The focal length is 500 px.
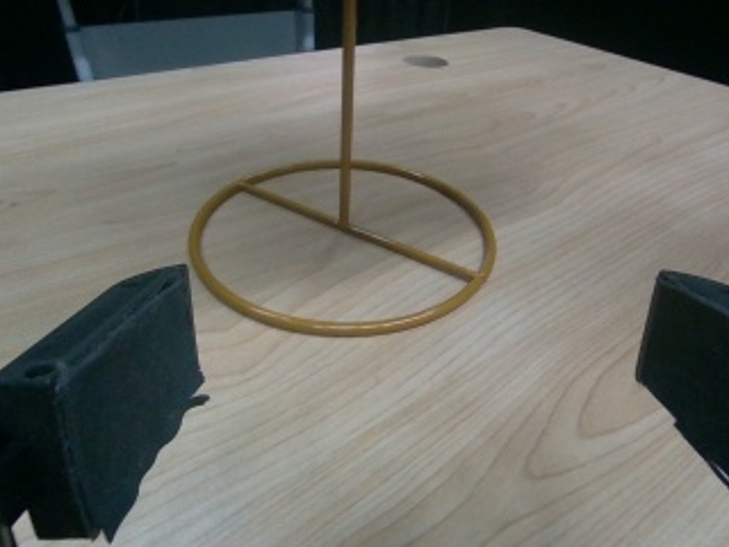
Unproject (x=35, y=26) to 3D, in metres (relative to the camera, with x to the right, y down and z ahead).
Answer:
(-0.928, -0.697, 1.398)

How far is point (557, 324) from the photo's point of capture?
0.713 feet

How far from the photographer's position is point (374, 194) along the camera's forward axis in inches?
11.87

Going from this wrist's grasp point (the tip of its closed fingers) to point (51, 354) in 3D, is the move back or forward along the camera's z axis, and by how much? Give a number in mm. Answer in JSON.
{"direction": "back", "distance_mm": 50}

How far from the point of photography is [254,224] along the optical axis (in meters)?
0.270

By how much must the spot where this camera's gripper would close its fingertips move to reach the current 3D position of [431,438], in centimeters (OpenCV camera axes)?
(1.2, 4.9, 5.6)

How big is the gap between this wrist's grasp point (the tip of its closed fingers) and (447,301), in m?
0.111

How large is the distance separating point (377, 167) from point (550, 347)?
0.172 meters

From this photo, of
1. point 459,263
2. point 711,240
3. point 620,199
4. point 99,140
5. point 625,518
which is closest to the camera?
point 625,518

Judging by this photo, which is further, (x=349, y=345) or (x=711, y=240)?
(x=711, y=240)

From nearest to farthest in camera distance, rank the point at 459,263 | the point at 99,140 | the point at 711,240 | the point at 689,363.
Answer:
the point at 689,363
the point at 459,263
the point at 711,240
the point at 99,140

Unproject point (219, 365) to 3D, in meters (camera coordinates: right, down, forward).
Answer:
(-0.056, 0.036, 0.191)

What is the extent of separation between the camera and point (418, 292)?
0.754 feet

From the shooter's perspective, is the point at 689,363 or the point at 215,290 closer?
the point at 689,363

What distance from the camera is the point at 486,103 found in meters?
0.445

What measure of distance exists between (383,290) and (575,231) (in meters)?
0.126

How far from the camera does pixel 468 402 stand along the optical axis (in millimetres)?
182

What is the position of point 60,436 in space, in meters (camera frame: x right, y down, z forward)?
(-0.036, 0.019, 0.059)

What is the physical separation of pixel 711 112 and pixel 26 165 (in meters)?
0.568

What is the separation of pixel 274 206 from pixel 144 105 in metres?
0.196

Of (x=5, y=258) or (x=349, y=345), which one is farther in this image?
(x=5, y=258)

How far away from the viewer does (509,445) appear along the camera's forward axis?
16.8 cm

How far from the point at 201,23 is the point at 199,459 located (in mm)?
1734

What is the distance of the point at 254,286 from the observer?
22.9 centimetres

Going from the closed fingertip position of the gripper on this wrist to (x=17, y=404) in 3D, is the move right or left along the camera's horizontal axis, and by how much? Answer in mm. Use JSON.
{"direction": "left", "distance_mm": 52}

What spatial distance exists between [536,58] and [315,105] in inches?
12.53

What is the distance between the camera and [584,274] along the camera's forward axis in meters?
0.248
